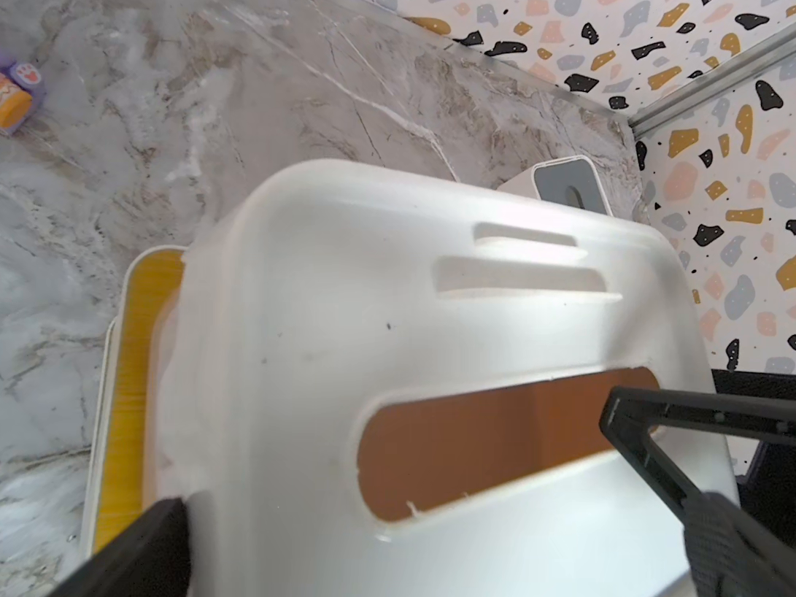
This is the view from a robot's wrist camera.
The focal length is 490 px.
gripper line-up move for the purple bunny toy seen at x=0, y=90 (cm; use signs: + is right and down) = -25.6, -3.5
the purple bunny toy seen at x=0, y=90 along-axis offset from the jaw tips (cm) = 22.6
